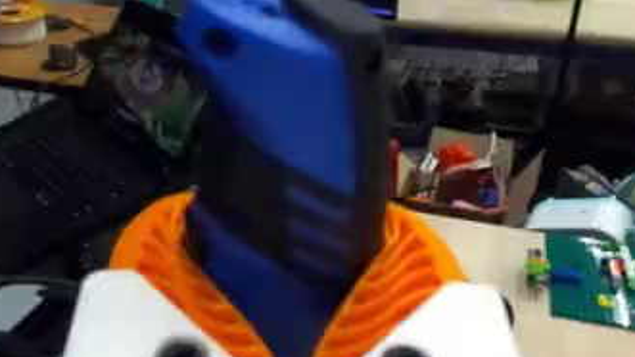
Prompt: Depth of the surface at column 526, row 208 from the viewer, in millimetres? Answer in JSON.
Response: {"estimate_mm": 1085}

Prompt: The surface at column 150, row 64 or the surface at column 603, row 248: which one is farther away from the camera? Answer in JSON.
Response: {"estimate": "surface at column 150, row 64"}

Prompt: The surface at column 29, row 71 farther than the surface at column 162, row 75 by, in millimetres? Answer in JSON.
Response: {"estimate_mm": 601}

